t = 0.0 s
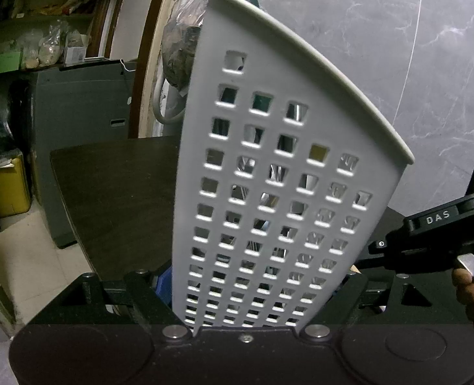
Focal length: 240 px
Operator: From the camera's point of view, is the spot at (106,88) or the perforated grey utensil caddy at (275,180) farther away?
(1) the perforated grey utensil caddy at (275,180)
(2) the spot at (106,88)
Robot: (2) the spot at (106,88)
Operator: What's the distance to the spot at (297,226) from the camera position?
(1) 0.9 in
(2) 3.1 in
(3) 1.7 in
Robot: (2) 3.1 in
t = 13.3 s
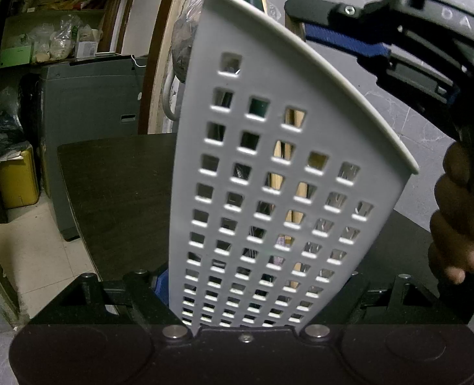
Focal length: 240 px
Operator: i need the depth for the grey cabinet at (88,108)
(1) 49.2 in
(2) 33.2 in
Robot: (2) 33.2 in
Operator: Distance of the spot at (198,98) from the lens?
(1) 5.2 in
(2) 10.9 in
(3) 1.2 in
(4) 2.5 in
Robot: (4) 2.5 in
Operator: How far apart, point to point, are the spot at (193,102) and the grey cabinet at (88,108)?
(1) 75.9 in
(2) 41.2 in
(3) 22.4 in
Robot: (2) 41.2 in
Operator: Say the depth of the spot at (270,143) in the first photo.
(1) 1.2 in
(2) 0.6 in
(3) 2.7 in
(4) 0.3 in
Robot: (3) 2.7 in
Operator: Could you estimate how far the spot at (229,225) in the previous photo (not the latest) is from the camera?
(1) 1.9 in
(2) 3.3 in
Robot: (2) 3.3 in
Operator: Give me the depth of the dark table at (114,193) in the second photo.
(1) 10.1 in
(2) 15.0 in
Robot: (1) 10.1 in
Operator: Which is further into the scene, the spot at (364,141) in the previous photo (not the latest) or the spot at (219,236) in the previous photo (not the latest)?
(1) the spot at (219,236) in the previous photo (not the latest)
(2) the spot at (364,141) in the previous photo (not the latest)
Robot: (1) the spot at (219,236) in the previous photo (not the latest)
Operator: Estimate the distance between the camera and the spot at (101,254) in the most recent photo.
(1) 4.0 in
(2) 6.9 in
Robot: (2) 6.9 in
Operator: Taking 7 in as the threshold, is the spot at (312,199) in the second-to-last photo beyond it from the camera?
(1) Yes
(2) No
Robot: (2) No
